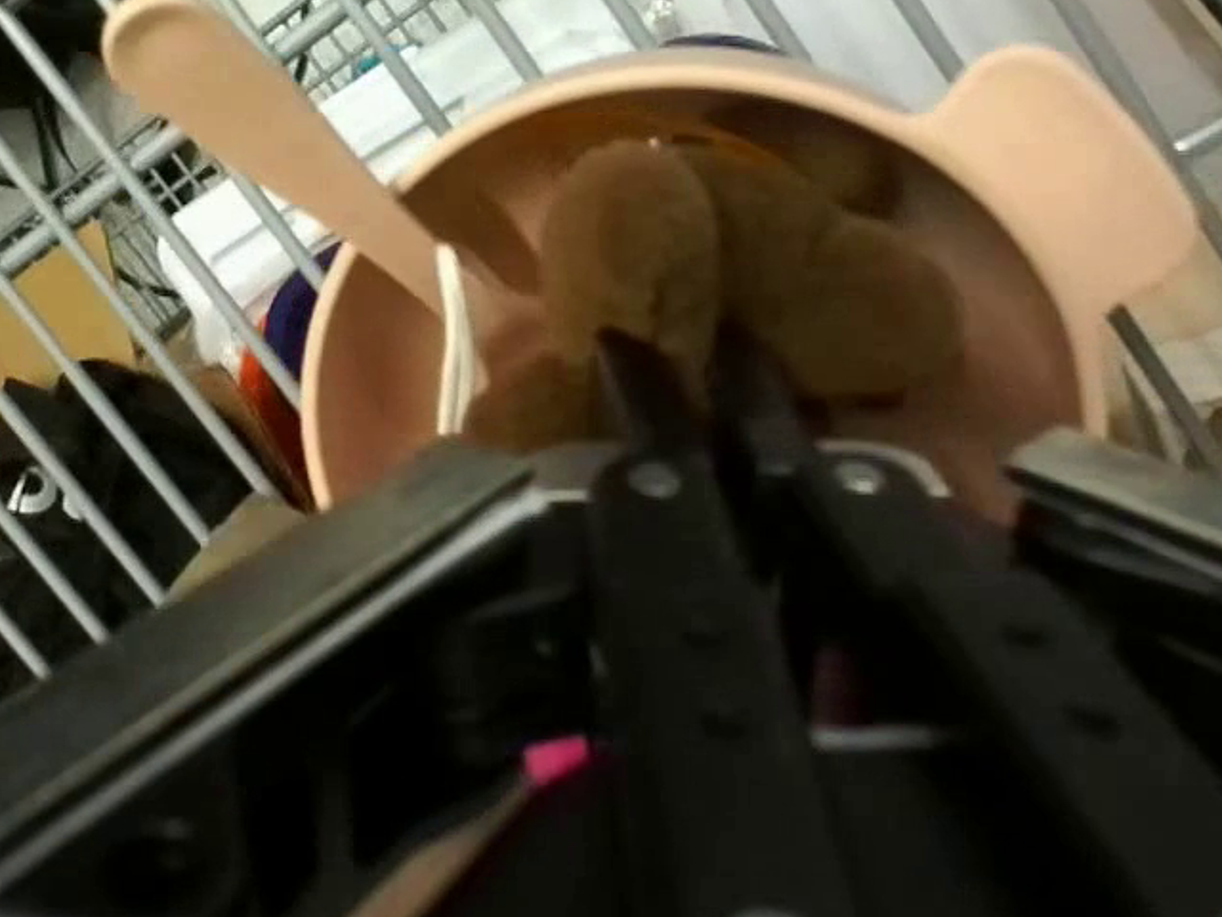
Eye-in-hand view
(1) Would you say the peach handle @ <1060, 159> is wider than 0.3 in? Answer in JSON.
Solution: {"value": true}
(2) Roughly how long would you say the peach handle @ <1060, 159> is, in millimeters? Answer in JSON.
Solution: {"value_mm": 37}
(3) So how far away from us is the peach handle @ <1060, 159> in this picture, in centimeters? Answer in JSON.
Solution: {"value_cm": 18.0}
